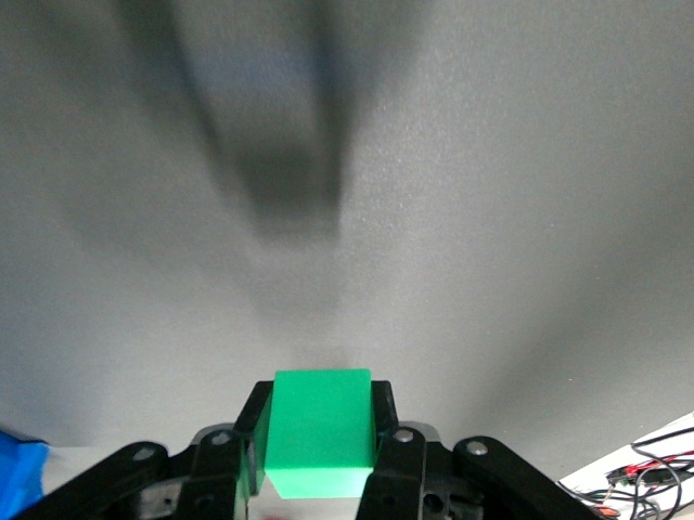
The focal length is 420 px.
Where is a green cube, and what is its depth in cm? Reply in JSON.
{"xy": [321, 443], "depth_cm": 12.9}
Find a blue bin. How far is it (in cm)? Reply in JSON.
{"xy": [23, 459], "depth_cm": 36.3}
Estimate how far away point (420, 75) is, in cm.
13.5
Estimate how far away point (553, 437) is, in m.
0.42
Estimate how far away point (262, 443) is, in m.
0.14
